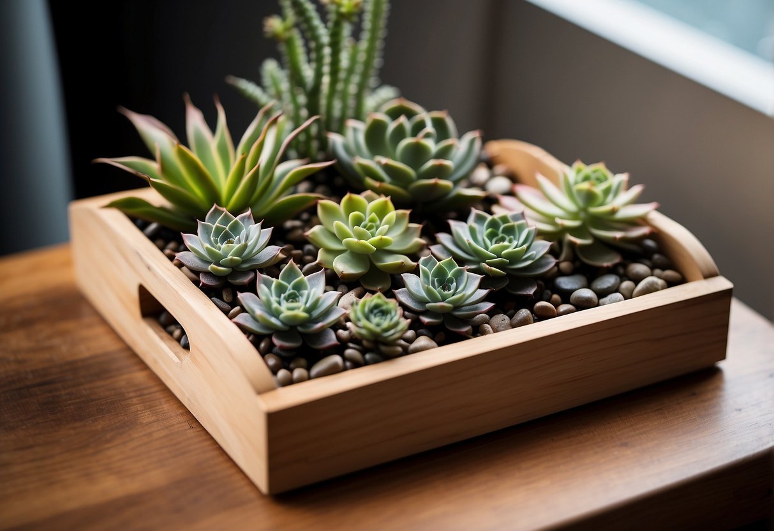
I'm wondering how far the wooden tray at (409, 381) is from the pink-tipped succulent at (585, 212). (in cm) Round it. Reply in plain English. The distance from the pink-tipped succulent at (585, 212) to the wooden tray at (409, 381) is 20 cm.
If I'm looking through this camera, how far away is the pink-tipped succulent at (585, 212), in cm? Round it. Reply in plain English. The camera sees the pink-tipped succulent at (585, 212) at a depth of 82 cm.
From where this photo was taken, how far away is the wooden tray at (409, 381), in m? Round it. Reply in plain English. The wooden tray at (409, 381) sits 0.69 m from the camera.
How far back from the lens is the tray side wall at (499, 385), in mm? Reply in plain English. From the viewpoint of this photo, the tray side wall at (499, 385) is 728 mm away.
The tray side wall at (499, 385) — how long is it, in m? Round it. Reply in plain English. The span of the tray side wall at (499, 385) along its longest direction is 0.28 m.
